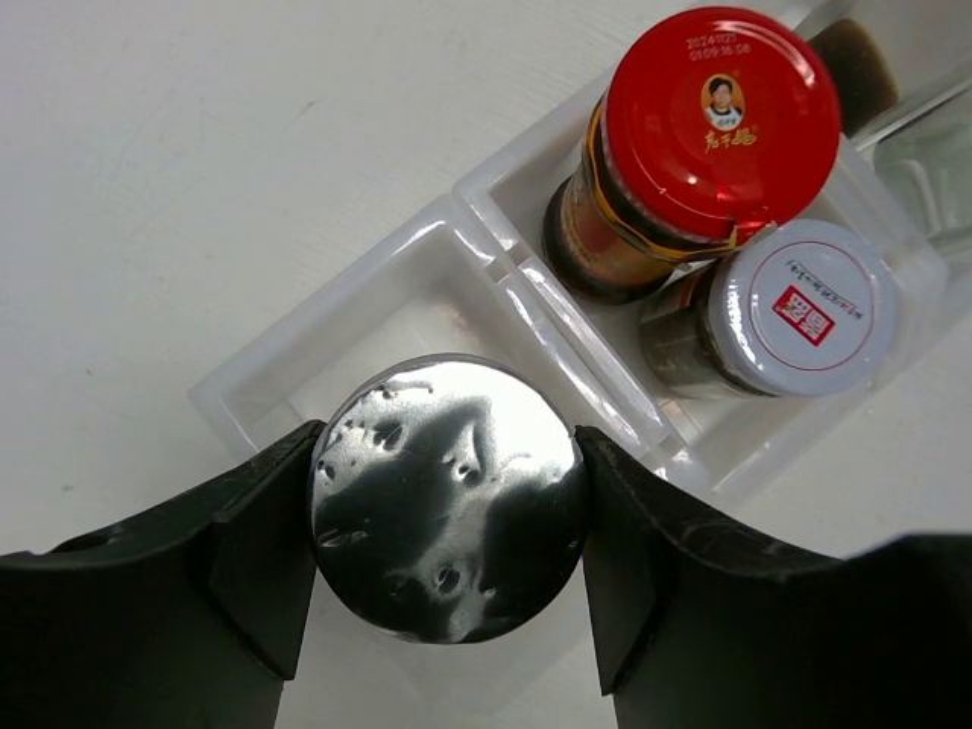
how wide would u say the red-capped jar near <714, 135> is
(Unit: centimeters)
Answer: Around 6.0 centimeters
